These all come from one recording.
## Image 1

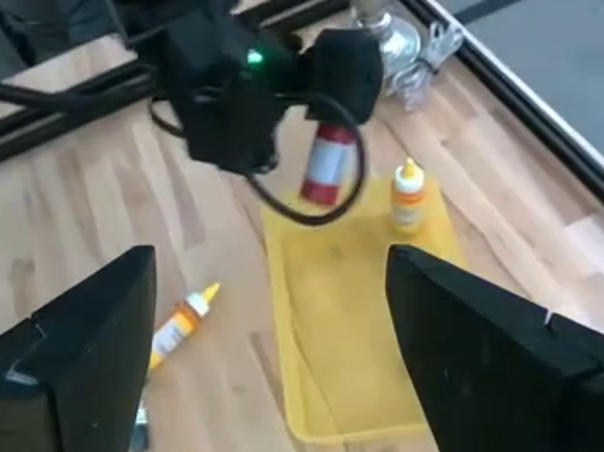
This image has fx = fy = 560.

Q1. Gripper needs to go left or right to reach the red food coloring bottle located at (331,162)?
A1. Right.

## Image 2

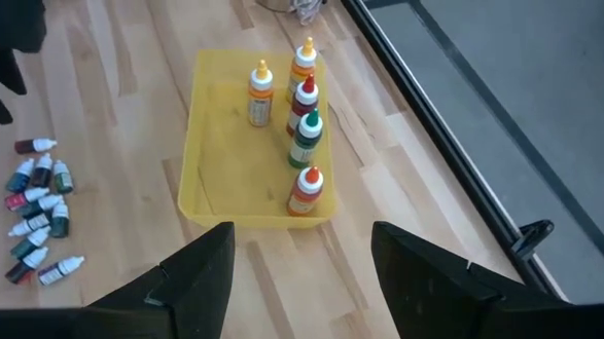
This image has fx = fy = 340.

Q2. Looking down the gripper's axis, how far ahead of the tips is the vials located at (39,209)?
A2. ~11.1in.

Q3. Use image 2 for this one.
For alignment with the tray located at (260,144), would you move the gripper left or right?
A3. Left.

